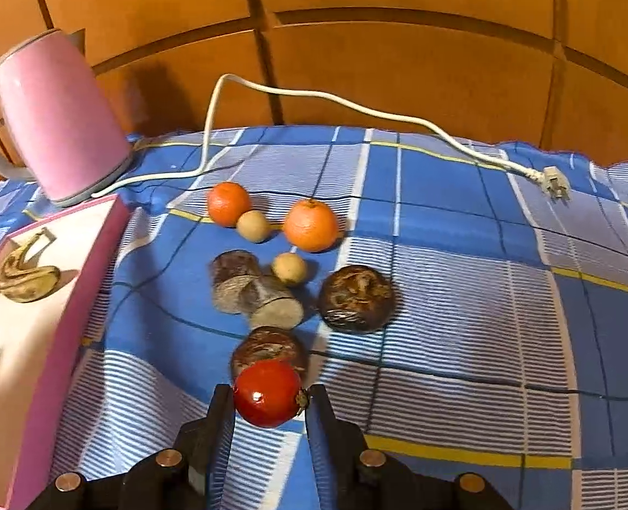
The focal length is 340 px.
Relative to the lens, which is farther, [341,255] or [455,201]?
[455,201]

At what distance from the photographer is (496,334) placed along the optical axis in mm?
190

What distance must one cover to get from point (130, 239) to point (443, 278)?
25.0 centimetres

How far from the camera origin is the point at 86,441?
14.2 centimetres

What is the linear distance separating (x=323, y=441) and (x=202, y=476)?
0.034 m

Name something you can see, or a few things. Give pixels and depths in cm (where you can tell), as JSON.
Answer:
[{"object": "spotted banana", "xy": [25, 273], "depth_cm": 22.4}, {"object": "pink electric kettle", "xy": [52, 114], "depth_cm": 28.6}, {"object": "red tomato", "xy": [267, 391], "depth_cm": 10.5}, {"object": "pink-rimmed white tray", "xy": [97, 273], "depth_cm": 23.0}, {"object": "plug", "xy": [557, 186]}]

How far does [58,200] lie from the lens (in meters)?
0.353

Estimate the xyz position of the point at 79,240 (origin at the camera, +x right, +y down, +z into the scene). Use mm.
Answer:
(-242, -24, 290)

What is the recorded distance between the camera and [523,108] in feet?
1.147

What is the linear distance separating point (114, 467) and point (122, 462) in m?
0.025

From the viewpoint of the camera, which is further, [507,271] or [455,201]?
[455,201]

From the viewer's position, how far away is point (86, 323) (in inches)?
8.08

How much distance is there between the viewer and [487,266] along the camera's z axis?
23.2cm

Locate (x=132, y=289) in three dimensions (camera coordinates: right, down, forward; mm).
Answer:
(-124, 21, 206)

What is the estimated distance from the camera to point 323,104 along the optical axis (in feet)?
1.395

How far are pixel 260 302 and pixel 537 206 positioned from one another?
11.41 inches

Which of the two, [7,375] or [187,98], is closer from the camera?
[7,375]

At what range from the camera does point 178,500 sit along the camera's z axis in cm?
5.5
